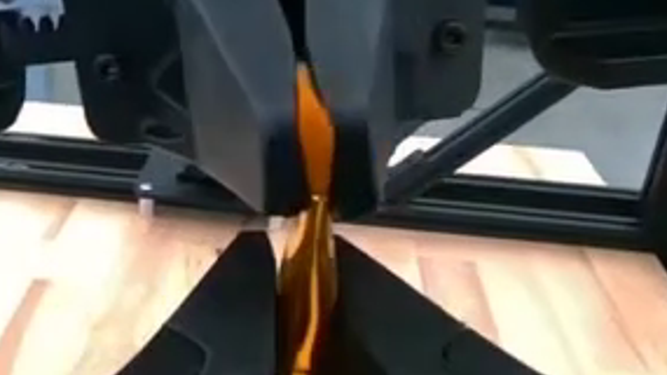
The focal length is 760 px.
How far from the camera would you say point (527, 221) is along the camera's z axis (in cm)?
64.5

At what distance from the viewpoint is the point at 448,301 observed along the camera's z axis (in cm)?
56.1

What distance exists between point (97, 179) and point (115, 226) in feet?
0.181

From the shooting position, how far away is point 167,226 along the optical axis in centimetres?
60.0

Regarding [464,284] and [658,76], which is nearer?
[658,76]

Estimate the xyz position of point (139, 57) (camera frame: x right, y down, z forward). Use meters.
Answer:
(-0.035, -0.023, 0.131)

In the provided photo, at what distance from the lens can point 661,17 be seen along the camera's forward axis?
0.543ft

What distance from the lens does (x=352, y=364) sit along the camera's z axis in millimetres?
80

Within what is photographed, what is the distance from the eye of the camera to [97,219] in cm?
59.7

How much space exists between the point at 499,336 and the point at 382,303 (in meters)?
0.471

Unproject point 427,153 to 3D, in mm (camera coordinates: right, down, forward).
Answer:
(72, -28, 624)

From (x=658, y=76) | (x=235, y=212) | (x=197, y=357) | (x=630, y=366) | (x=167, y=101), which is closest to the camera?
(x=197, y=357)

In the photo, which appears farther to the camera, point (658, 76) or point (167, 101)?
point (658, 76)

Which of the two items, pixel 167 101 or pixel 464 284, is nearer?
pixel 167 101

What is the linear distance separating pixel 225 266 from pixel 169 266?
47.5cm

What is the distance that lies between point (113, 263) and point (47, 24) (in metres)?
0.428

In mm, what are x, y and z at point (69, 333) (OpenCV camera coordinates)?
(-171, 94, 474)

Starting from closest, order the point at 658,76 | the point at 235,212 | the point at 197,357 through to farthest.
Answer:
the point at 197,357, the point at 658,76, the point at 235,212

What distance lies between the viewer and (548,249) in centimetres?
64.1

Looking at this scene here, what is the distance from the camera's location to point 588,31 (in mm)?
165

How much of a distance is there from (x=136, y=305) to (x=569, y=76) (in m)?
0.406

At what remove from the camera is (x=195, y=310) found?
80 mm

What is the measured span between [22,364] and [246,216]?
0.756 feet
